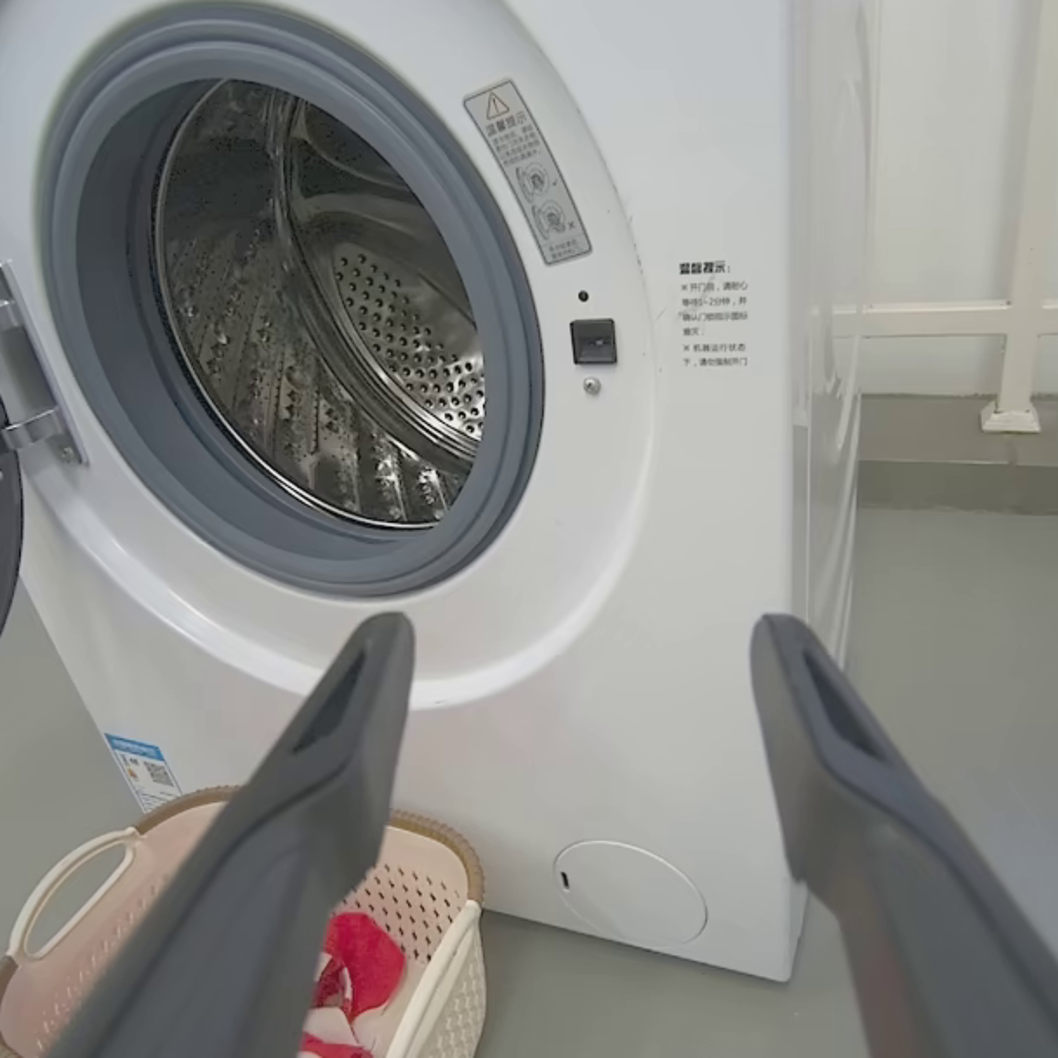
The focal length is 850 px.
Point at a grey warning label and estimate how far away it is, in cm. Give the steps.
Position in the image: (497, 105)
Endpoints: (488, 89), (574, 258)
Size in the image = √((574 - 488)² + (258 - 89)²) = 190 px
Actual size ≈ 8.0 cm
Depth = focal length · actual size / size in the image = 850 · 8.0 / 190 = 35.8 cm
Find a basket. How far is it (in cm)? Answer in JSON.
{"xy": [421, 890], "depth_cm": 57.7}
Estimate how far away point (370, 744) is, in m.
0.079
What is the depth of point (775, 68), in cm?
30.6
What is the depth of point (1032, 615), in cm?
87.1
